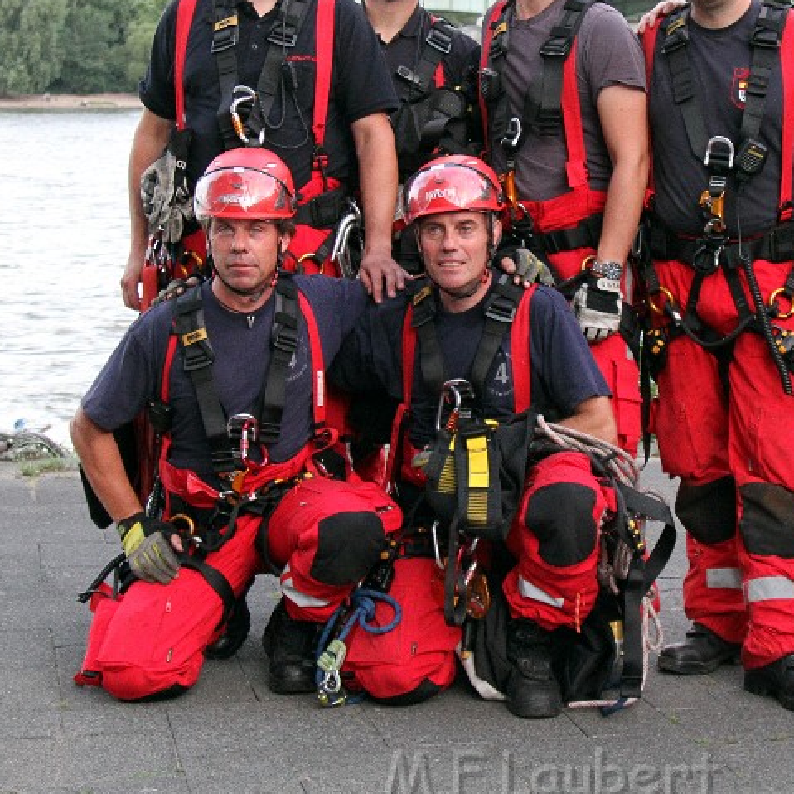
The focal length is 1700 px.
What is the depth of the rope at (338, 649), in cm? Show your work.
Endpoints: (388, 593), (320, 704)
Real size ≈ 36.4 cm
Size in the image = √((388 − 320)² + (704 − 593)²) = 130 px
Depth = focal length × real size ÷ size in the image = 1700 × 36.4 ÷ 130 = 476.0 cm
